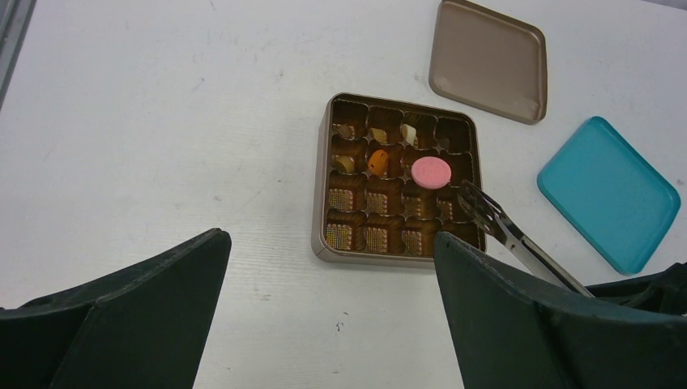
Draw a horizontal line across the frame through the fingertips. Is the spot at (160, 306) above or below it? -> Below.
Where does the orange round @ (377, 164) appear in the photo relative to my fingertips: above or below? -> Above.
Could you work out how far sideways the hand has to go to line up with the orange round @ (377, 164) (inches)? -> Right: 1.8 in.
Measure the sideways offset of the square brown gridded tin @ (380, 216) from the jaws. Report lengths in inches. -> Right: 1.9 in.
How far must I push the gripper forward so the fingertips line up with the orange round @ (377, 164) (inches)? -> 8.1 in.
